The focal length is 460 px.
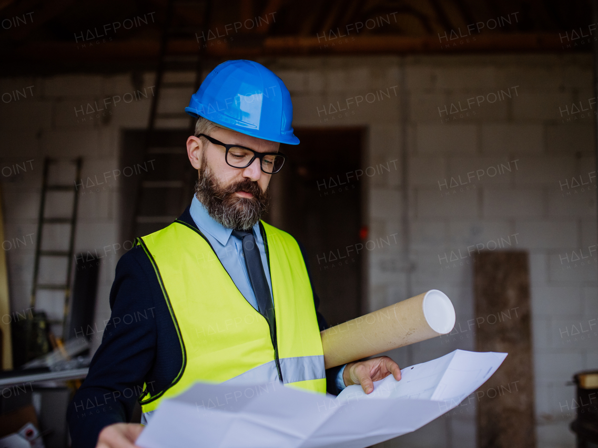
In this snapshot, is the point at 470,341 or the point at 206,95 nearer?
the point at 206,95

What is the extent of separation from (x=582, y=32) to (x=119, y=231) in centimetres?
399

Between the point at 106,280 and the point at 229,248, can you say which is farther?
the point at 106,280

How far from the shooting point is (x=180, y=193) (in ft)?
12.5

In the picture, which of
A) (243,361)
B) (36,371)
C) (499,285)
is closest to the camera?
(243,361)

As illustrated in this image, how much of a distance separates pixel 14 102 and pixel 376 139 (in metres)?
3.00

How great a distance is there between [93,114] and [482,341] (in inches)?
140

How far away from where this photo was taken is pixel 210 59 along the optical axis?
12.4ft

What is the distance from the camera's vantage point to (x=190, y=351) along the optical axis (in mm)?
979

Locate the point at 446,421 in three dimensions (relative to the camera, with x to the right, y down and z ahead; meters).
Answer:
(1.14, 1.52, 3.54)

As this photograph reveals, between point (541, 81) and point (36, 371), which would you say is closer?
point (36, 371)

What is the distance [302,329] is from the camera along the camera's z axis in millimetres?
1157

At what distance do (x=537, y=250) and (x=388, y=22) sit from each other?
227 cm

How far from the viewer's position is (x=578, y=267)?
3575mm

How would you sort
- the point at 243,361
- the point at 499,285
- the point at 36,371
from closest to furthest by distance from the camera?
the point at 243,361, the point at 36,371, the point at 499,285

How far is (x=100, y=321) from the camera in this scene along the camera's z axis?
3769 mm

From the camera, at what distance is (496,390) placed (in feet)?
10.8

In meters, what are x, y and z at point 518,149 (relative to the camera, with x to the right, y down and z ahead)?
(1.75, -0.59, 3.66)

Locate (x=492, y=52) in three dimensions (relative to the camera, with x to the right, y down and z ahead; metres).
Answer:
(1.52, -1.36, 3.61)

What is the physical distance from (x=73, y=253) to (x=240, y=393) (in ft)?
11.9

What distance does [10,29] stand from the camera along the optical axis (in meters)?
3.61

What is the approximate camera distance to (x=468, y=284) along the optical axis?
359 cm

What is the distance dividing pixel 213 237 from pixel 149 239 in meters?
0.15
